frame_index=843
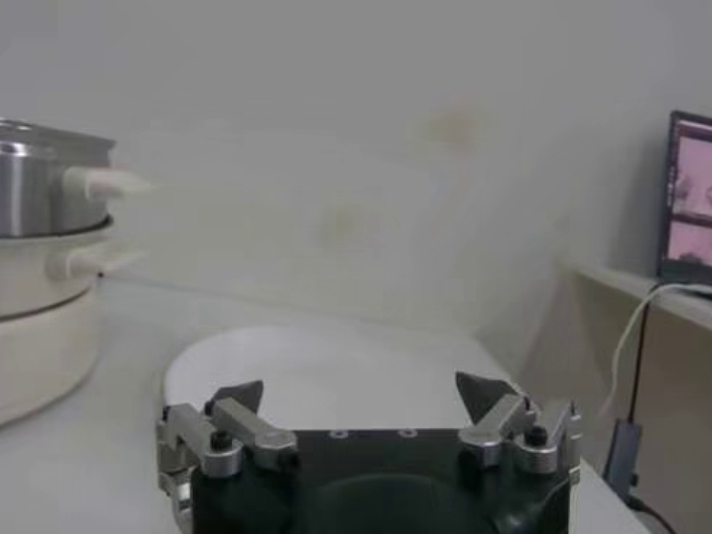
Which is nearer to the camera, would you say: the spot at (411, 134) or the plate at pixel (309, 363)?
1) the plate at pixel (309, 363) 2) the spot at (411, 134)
1
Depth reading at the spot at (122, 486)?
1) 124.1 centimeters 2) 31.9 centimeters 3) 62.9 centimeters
2
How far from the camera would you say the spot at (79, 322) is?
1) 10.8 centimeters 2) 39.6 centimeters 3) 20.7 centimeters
2
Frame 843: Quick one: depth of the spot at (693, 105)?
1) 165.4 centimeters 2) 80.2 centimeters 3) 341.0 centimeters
2
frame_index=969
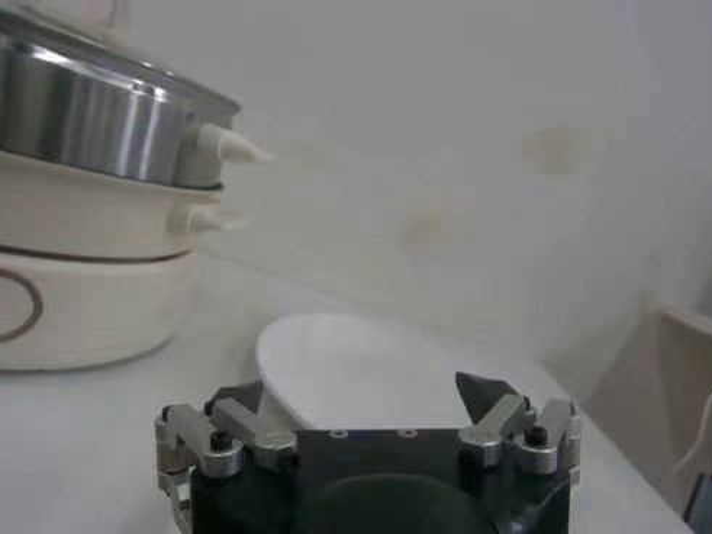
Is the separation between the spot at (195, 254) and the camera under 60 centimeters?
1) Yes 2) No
1
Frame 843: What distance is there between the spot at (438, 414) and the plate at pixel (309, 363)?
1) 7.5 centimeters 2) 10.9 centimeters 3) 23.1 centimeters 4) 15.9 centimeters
4
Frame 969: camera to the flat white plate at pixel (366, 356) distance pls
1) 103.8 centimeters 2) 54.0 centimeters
2
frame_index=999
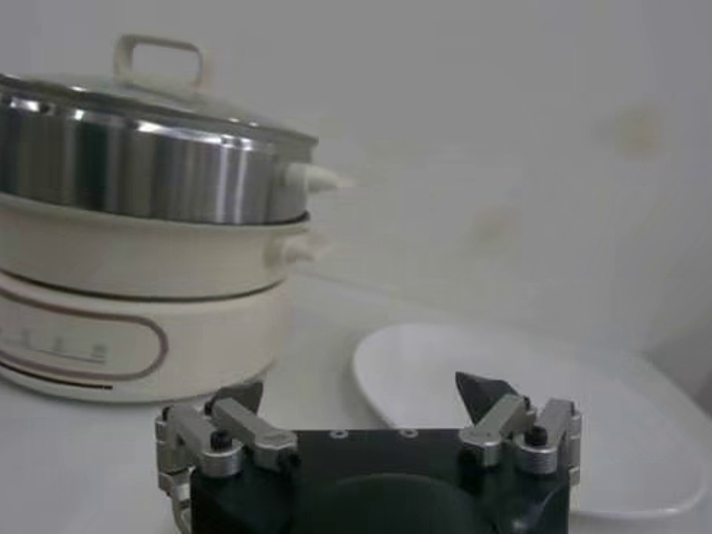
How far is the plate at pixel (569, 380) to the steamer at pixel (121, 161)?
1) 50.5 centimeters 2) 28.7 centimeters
1
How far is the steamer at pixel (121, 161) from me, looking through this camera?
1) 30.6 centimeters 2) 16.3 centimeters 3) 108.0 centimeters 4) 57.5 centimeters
1
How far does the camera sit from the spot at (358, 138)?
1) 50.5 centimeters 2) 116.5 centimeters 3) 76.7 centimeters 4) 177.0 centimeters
3
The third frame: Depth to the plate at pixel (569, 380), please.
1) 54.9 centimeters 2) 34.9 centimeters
1
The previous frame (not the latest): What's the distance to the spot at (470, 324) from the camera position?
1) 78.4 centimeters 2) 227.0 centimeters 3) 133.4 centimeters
1
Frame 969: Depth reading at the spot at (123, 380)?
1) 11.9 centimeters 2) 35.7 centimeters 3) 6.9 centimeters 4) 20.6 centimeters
2
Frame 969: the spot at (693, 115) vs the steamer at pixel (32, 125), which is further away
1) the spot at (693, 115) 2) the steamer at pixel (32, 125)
1
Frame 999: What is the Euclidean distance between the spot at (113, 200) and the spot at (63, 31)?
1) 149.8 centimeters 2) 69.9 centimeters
2
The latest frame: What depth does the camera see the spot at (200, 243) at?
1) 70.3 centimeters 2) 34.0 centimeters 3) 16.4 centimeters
2
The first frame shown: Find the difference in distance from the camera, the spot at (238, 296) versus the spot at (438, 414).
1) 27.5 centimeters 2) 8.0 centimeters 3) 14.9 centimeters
1
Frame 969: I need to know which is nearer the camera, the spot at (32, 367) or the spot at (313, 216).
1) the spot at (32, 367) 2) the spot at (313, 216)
1
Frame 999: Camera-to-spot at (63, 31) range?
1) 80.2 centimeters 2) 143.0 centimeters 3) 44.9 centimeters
1
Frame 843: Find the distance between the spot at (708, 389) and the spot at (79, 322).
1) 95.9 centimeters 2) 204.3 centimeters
1
